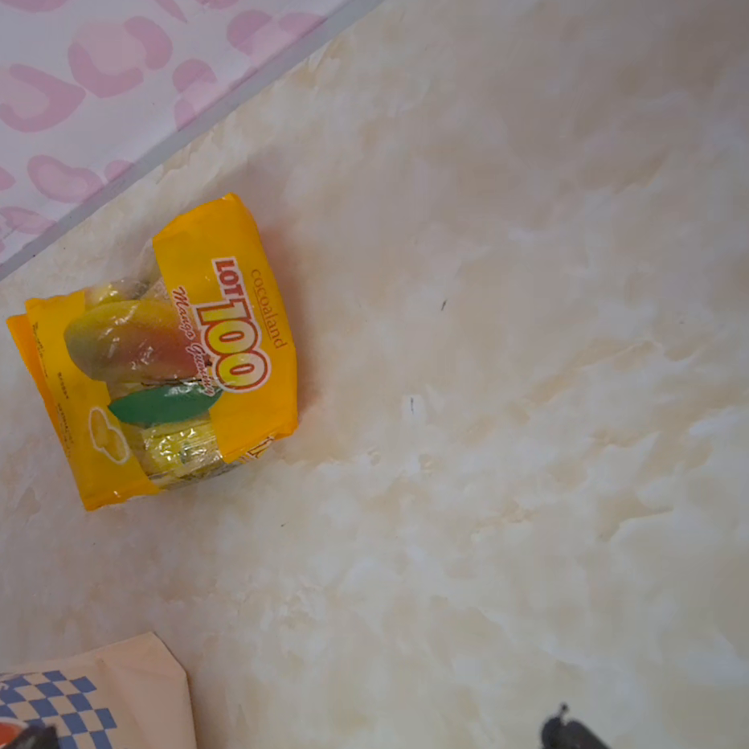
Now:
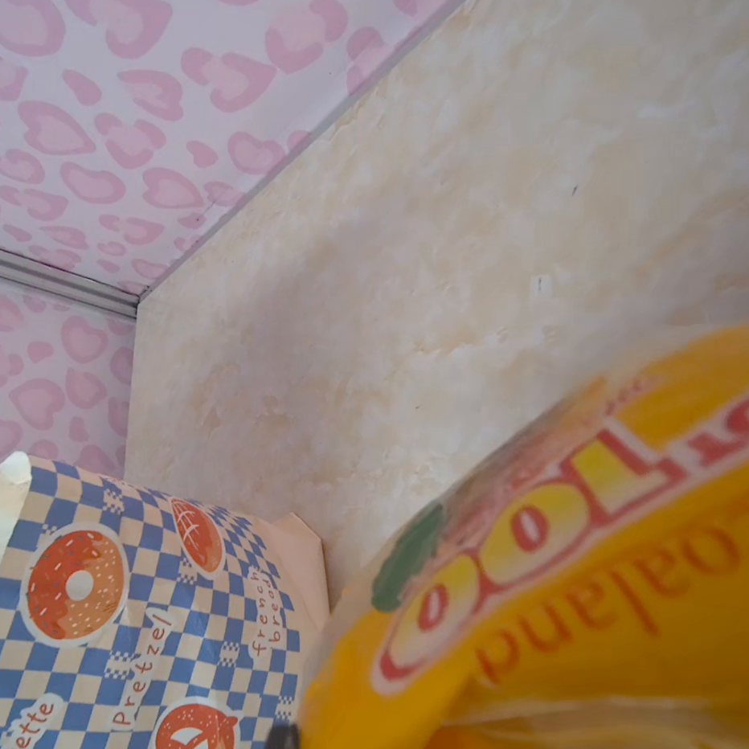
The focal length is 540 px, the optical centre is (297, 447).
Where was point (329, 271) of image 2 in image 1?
hidden
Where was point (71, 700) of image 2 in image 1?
out of view
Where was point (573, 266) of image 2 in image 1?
[447, 391]
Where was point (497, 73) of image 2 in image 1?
[350, 149]
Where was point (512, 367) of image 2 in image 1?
[387, 496]
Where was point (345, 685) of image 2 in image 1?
moved
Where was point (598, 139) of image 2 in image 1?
[465, 252]
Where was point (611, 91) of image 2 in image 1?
[476, 200]
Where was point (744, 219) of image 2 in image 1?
[620, 374]
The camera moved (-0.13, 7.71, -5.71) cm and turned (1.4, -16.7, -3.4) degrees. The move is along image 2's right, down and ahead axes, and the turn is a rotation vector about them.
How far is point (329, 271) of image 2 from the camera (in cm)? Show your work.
Same point in image 1: hidden, so can't triangulate
Depth by eye: about 45.7 cm
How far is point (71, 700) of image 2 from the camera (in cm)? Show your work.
Same point in image 1: out of view, so can't triangulate
Depth by eye: about 24.7 cm
